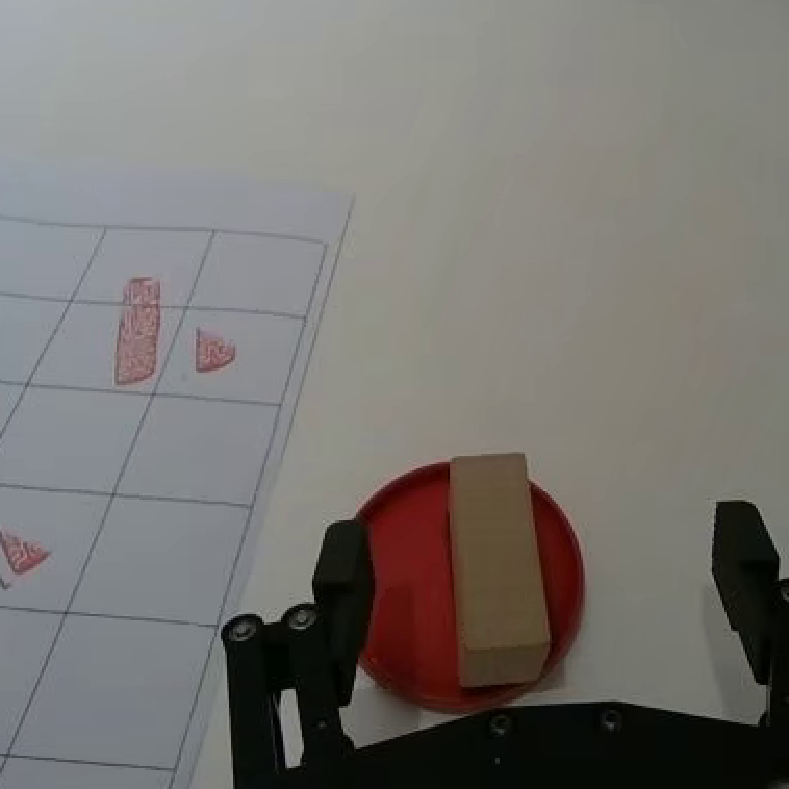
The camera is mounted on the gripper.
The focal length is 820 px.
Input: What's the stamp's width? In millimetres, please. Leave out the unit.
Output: 20
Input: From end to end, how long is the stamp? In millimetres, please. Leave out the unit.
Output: 54
